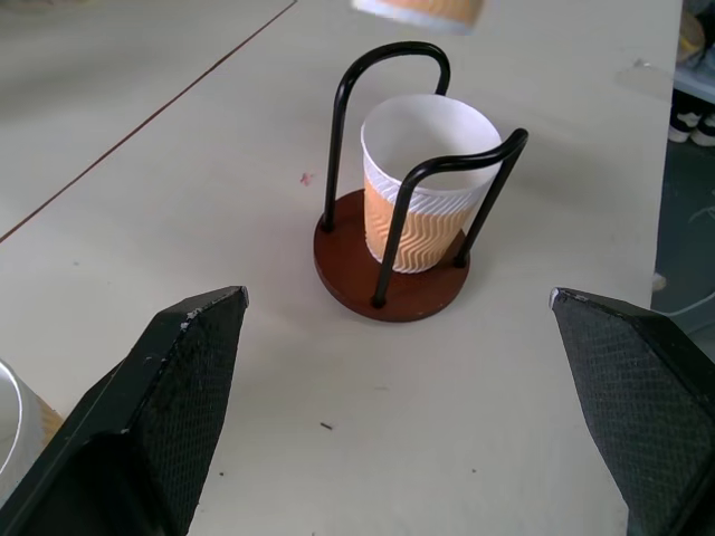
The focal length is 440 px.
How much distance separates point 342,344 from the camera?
9.96 inches

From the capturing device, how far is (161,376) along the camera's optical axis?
0.206 feet

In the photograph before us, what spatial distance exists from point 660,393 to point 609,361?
0.044 feet

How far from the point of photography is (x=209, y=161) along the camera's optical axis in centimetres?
31.6

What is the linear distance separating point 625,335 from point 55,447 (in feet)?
0.286

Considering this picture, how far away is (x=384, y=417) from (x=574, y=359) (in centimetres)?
15.7

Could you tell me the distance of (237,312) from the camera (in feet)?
0.305

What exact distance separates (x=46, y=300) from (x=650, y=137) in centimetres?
48.5

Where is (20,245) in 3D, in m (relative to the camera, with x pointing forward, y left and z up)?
(0.263, 0.203, 0.015)

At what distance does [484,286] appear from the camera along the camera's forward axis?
28.5cm

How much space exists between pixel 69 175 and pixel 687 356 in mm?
343

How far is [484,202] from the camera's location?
23.6 centimetres

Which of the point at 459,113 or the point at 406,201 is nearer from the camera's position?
the point at 406,201

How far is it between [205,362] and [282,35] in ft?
1.350

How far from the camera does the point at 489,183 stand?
0.700 feet

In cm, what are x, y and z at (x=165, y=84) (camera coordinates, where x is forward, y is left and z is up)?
(35.5, 15.5, 15.0)

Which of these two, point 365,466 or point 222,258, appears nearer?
point 365,466

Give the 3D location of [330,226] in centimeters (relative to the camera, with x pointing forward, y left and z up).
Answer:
(27.6, 1.7, 2.7)

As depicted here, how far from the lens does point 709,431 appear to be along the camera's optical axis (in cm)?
5.7

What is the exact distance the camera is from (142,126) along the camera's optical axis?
1.073ft

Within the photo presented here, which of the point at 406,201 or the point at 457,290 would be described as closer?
the point at 406,201

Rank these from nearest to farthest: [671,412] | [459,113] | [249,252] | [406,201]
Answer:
[671,412]
[406,201]
[459,113]
[249,252]

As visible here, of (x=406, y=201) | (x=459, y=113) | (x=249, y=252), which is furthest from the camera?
(x=249, y=252)
